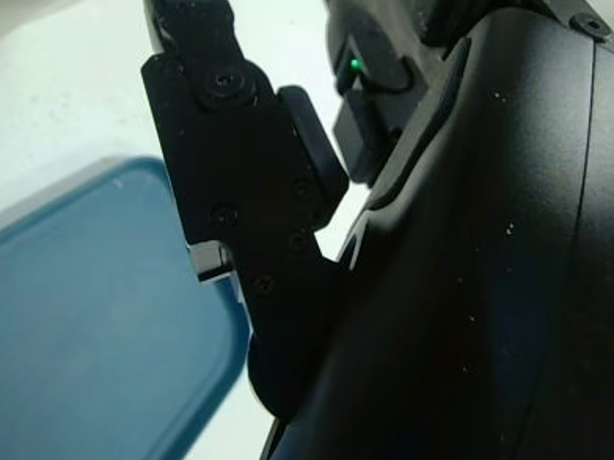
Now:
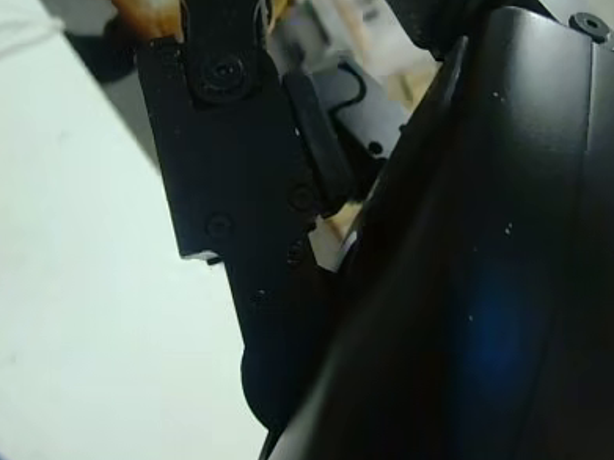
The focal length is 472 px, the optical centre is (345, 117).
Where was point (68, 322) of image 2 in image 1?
hidden
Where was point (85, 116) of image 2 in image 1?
[307, 10]
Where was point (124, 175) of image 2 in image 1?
[327, 70]
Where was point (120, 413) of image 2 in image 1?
hidden
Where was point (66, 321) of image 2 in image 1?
hidden
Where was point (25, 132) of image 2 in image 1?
[266, 9]
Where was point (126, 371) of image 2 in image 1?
hidden
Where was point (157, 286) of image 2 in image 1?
hidden
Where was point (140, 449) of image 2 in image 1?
hidden
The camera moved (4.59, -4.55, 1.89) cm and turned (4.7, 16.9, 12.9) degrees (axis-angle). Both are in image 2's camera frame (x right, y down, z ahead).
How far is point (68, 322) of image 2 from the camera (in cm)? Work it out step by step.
Same point in image 1: hidden, so can't triangulate
Estimated depth ~ 35.6 cm
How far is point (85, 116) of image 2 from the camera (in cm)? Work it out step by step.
Same point in image 1: (307, 10)
Lens distortion: small
Without the rotation = (307, 10) rotated by (-4.7, -16.9, -12.9) degrees = (141, 72)
Parallax in x = 141 - 85 = 56 px
Pixels from centre = 141 - 345 = -204 px
Depth = (focal length * move right - pixels from centre * move ahead) / parallax = (472 * 4.59 - (-204) * 1.89) / 56 = (2166.48 - (-385.56)) / 56 = 2552.04 / 56 = 45.6 cm
